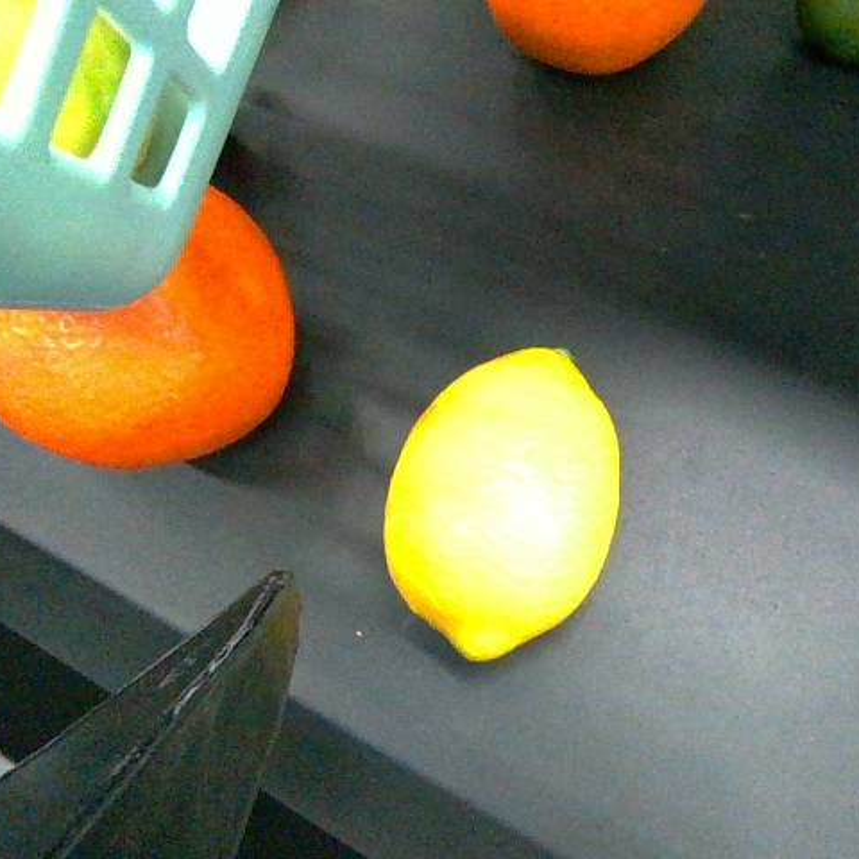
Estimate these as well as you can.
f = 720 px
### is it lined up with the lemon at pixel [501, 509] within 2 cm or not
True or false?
false

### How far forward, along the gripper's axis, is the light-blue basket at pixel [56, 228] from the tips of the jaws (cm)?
1.6

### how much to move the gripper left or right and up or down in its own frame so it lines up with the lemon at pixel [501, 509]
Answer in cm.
left: 1.4 and down: 3.5

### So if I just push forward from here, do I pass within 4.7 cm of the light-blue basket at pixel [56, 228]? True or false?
false

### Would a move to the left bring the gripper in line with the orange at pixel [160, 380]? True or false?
true

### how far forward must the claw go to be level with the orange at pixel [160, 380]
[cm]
9.1

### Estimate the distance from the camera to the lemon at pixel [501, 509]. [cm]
17.8

